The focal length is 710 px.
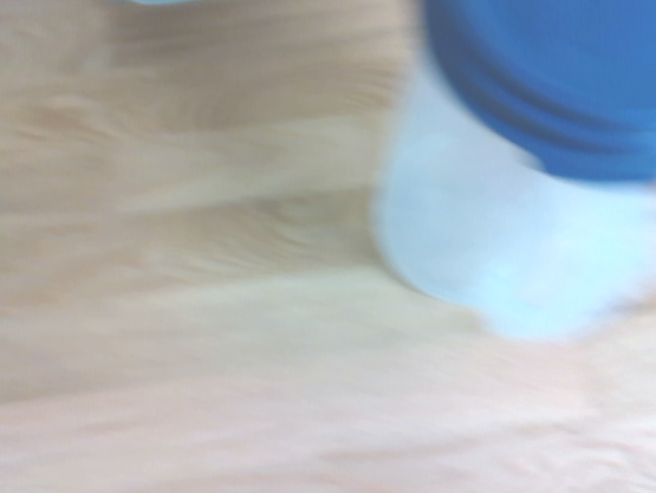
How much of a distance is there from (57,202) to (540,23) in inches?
12.00

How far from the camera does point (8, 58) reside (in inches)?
17.80

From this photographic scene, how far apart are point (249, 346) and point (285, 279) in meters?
0.043

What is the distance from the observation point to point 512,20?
0.714ft

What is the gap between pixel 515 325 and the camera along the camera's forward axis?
0.400 m

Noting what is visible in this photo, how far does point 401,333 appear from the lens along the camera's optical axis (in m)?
0.405

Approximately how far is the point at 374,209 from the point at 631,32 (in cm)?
22.3

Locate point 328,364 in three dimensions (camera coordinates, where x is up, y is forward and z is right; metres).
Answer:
(-0.066, 0.398, 0.000)

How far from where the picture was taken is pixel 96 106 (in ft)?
1.456

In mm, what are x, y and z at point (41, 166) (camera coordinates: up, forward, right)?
(48, 429, -170)

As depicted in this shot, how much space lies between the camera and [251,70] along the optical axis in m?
0.457

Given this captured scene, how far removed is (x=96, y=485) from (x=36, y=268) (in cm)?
12.5

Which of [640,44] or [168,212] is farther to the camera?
[168,212]

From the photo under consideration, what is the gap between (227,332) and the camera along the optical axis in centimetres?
40.1

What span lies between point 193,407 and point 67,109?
200mm

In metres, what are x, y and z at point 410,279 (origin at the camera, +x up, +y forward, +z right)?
(-0.019, 0.409, 0.047)

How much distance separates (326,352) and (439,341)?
0.064 metres

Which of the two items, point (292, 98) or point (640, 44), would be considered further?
point (292, 98)

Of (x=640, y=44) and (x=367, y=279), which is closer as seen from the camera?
(x=640, y=44)

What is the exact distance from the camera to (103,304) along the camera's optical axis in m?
0.403

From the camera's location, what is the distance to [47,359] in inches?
15.37
